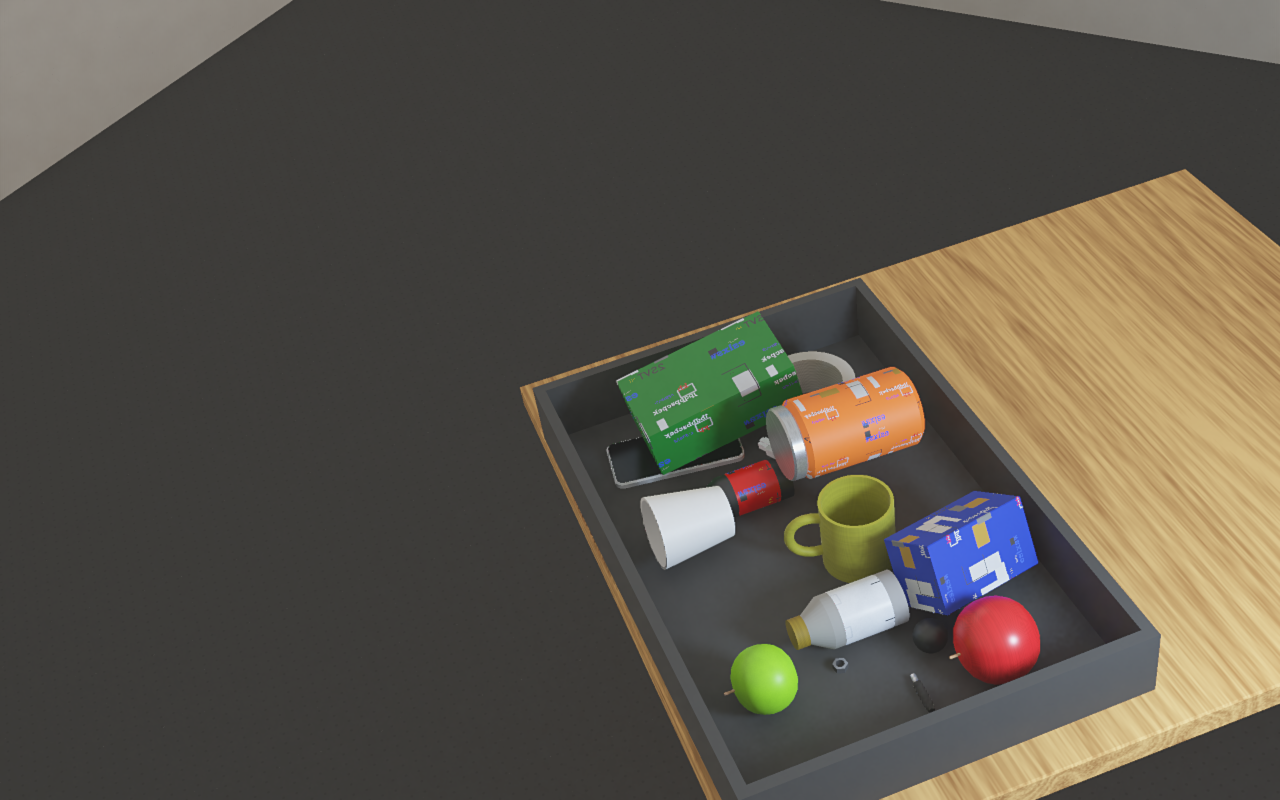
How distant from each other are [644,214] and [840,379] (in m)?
1.740

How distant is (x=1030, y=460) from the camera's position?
5.562ft

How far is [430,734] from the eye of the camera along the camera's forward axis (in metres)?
2.468

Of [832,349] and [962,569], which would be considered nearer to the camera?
[962,569]

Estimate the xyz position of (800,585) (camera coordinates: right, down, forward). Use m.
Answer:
(0.160, 0.185, 1.604)

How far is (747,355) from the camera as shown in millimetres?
1710

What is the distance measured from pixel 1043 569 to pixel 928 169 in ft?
6.531

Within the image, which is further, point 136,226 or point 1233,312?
point 136,226

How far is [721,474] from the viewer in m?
1.741

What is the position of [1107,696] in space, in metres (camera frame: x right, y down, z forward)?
(0.416, 0.264, 1.433)

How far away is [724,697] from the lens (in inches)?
59.47

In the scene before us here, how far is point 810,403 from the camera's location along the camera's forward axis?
63.44 inches

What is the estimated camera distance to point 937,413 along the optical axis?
1722 mm

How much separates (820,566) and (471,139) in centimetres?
239.1

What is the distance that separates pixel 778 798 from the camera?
135.3cm

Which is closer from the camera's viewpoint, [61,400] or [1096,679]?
[1096,679]

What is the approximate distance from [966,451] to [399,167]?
2339 millimetres

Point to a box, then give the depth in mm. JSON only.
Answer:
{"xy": [709, 392], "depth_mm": 1691}
